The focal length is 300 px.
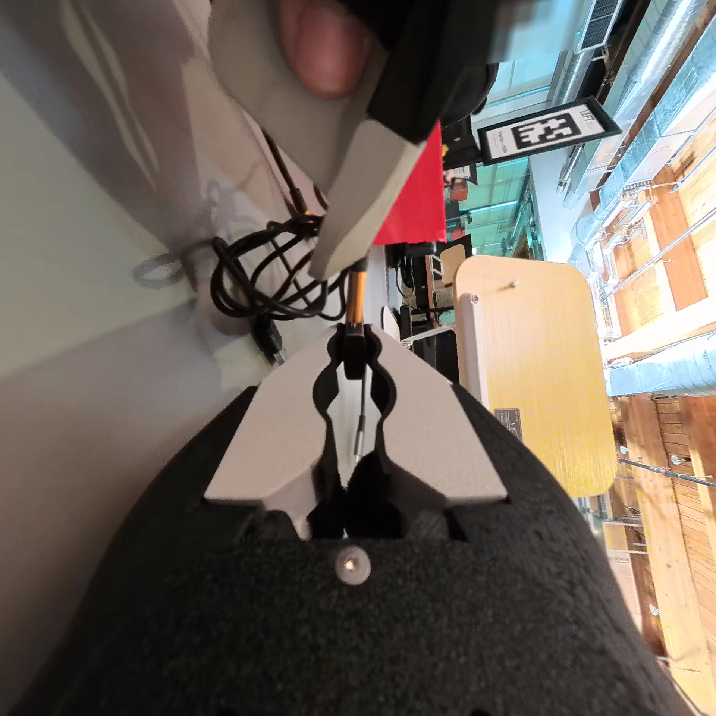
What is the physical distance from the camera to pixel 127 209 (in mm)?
97

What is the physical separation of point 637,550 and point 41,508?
21.142 ft

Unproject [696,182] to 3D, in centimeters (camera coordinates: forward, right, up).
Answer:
(325.1, 365.8, 189.5)

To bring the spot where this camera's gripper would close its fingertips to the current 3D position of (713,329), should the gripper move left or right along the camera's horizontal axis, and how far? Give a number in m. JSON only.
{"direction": "right", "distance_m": 3.112}

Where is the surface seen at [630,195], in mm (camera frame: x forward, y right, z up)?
(3492, 3167, 1888)

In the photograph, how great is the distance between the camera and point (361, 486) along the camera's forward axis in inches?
5.84

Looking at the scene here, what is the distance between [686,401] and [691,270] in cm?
145.3

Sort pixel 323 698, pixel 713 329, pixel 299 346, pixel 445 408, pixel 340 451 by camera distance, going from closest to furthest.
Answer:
pixel 323 698 → pixel 445 408 → pixel 299 346 → pixel 340 451 → pixel 713 329

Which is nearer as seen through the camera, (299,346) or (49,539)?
(49,539)

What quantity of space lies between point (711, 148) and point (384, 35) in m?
4.906

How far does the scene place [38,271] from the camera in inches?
2.94

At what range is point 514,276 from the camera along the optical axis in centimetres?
44.4

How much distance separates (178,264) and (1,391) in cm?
6.5

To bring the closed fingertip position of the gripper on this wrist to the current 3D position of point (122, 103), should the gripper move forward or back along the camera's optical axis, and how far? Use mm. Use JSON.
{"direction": "back", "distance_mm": 53}

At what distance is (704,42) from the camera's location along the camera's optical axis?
7.534ft

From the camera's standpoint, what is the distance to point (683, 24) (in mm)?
2552

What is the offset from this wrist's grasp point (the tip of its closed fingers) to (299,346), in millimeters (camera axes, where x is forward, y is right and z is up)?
(51, -39, -7)

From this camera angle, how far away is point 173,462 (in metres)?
0.071

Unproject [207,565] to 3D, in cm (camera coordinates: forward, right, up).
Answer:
(4.9, -2.5, -3.4)

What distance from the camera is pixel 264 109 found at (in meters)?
0.078

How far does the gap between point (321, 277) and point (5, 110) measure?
8.5cm

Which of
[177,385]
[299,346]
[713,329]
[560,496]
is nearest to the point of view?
[560,496]

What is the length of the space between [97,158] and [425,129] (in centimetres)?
9.6

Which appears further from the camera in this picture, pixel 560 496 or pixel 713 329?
pixel 713 329

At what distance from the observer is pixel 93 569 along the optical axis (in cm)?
8.0

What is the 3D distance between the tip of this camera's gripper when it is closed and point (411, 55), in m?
0.102

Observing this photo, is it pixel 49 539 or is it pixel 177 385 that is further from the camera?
pixel 177 385
